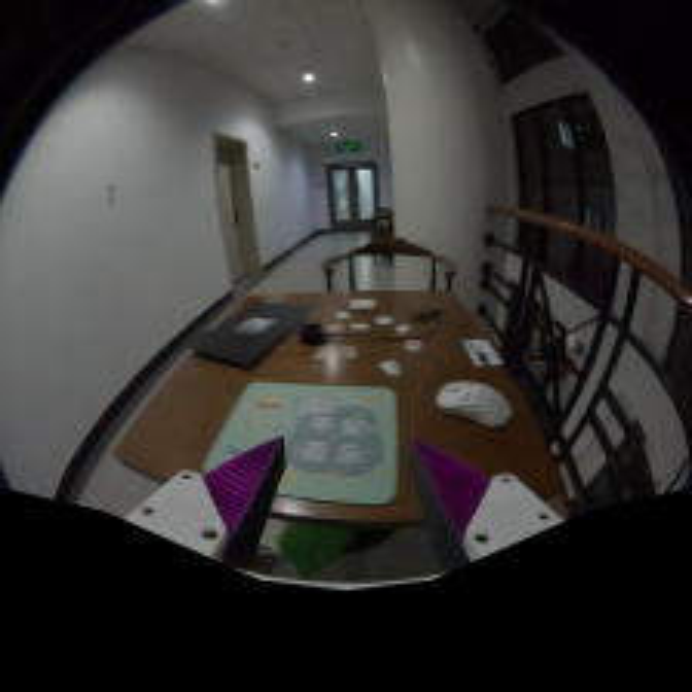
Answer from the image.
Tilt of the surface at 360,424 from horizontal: 1 deg
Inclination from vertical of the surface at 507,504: 62 deg
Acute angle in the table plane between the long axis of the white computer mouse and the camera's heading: 57 deg
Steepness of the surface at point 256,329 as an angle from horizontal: 1 deg
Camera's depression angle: 31 deg
